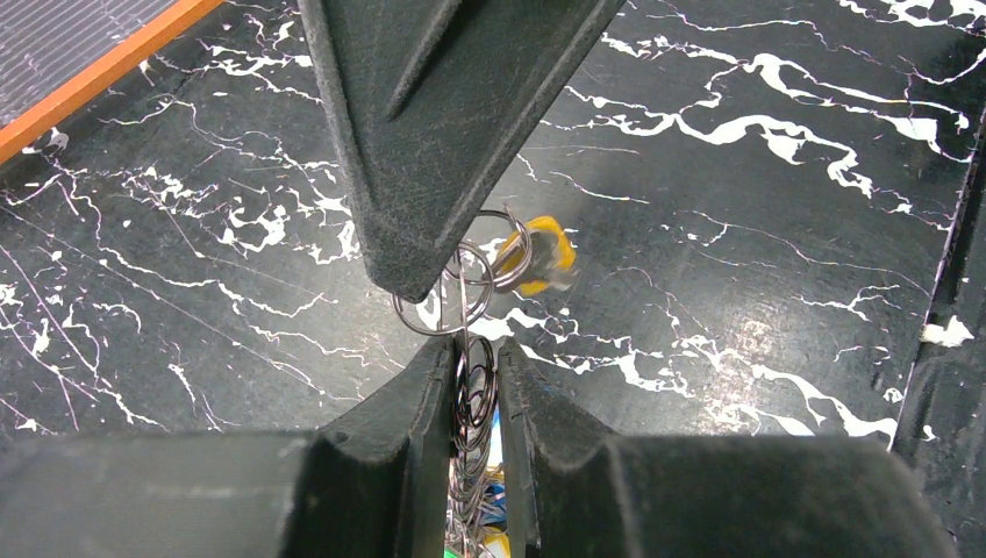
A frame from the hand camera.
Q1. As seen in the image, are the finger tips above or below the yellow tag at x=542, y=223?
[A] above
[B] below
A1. B

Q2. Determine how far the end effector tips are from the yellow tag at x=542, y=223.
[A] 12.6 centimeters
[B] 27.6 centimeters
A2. A

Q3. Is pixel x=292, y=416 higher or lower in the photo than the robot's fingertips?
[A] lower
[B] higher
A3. A

